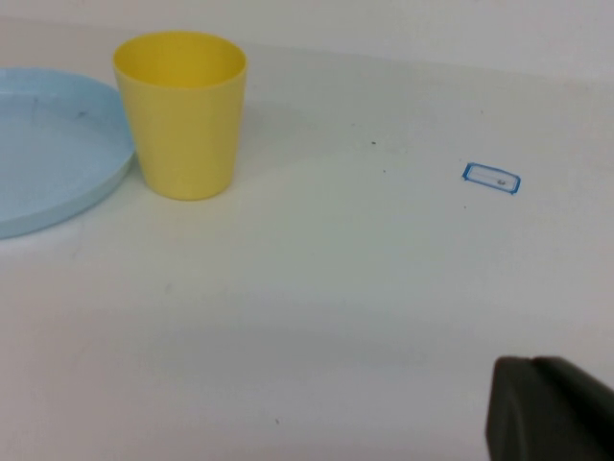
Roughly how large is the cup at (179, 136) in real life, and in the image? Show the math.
Actual size ~ 10.8 cm
Endpoints: (179, 31), (179, 200)
Apparent size = 200 - 31 = 169 px
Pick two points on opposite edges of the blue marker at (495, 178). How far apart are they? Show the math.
Actual size ~ 3.9 cm
Endpoints: (465, 169), (519, 185)
Apparent size = sqrt((519 - 465)**2 + (185 - 169)**2) = 56 px
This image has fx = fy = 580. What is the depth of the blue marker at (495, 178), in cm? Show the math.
Depth = focal length * actual size / apparent size = 580 * 3.9 / 56 = 40.4 cm
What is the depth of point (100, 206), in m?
0.37
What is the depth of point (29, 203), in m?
0.36
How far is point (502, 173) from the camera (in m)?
0.42
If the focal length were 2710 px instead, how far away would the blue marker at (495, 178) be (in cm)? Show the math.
Depth = focal length * actual size / apparent size = 2710 * 3.9 / 56 = 188.7 cm
